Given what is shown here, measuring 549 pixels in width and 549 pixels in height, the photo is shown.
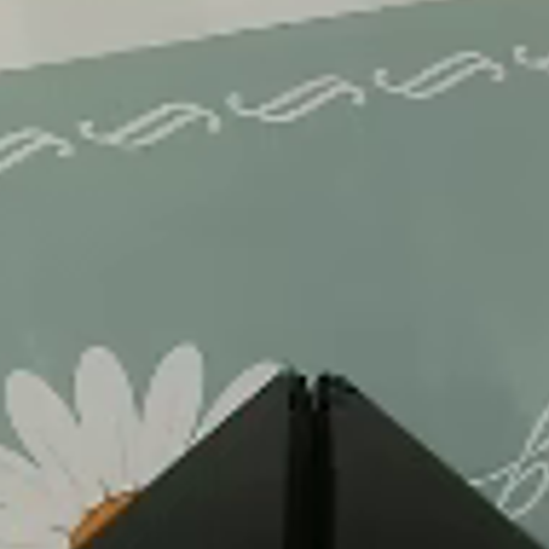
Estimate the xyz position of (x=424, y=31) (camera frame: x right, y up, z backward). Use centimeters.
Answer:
(3.6, 5.8, -32.7)

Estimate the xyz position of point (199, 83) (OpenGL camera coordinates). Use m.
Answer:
(-0.017, 0.044, -0.323)

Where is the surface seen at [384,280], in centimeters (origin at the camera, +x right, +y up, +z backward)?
(2.8, -0.1, -34.9)

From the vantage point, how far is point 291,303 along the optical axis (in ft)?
1.14

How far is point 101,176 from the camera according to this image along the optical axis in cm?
32.7

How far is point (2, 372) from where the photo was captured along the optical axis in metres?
0.34

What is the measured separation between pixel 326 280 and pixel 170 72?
66 mm

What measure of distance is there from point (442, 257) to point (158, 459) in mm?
88

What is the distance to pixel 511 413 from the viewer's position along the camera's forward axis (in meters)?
0.37

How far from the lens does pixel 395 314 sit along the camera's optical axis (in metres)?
0.35

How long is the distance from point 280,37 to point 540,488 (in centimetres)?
14.6

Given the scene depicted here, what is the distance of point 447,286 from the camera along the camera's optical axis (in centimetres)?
35.3

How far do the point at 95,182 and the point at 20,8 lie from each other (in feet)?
0.14

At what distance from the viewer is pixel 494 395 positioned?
1.204 ft

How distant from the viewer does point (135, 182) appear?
0.33 meters

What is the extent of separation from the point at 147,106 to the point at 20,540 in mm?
117

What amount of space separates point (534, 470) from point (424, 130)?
4.08 inches

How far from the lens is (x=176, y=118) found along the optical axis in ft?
1.06
